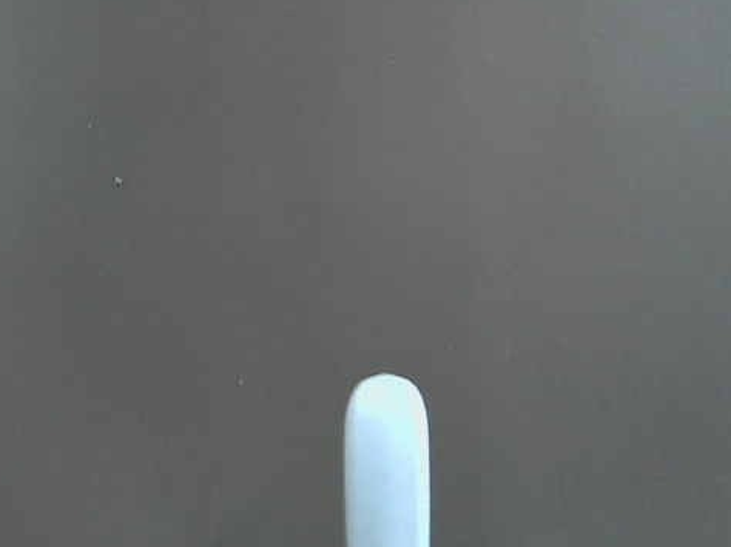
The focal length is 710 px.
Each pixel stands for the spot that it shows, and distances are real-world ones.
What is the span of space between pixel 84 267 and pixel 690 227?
0.217m

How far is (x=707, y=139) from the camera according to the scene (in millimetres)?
239

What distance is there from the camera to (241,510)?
243mm

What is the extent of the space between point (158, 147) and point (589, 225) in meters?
0.164

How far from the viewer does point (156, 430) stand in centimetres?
25.4

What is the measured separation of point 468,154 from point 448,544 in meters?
0.129

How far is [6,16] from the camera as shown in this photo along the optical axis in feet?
0.996

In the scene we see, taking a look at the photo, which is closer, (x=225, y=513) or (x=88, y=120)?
(x=225, y=513)

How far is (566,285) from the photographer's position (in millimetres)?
238

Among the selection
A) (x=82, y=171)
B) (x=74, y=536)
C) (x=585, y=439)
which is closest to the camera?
(x=585, y=439)

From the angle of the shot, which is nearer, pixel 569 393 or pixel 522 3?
pixel 569 393

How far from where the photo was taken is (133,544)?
0.247m

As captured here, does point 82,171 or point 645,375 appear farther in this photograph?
point 82,171

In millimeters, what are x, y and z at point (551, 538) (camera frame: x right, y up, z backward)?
(56, -80, -224)

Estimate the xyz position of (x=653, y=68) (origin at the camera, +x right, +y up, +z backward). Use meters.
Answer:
(0.098, 0.070, -0.247)

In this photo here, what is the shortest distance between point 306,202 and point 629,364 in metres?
0.121

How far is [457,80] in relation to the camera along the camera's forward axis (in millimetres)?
259

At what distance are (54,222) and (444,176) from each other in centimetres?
15.5

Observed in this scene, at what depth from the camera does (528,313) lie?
0.783 ft

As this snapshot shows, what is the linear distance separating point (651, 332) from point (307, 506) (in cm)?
12.4

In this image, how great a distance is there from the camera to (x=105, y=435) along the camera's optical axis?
0.842 feet

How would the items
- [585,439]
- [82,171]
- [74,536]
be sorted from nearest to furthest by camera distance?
1. [585,439]
2. [74,536]
3. [82,171]

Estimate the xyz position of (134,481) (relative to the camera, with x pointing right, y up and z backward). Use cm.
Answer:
(-8.1, -7.3, -25.1)
